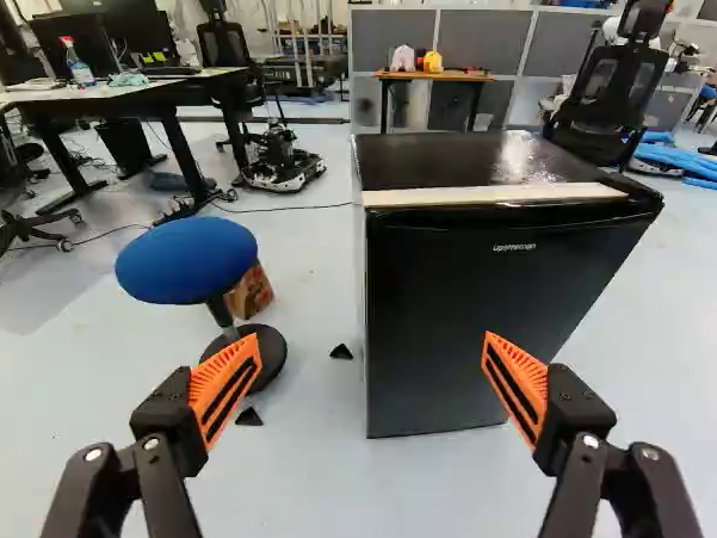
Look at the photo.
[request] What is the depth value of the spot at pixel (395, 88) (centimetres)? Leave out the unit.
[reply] 290.3
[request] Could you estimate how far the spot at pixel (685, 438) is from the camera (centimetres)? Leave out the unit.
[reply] 83.2
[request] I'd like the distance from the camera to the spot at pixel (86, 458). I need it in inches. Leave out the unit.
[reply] 3.9
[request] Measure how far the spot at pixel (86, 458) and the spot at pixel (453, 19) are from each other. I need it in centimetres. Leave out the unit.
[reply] 334.3
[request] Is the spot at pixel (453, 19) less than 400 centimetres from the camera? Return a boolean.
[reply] true
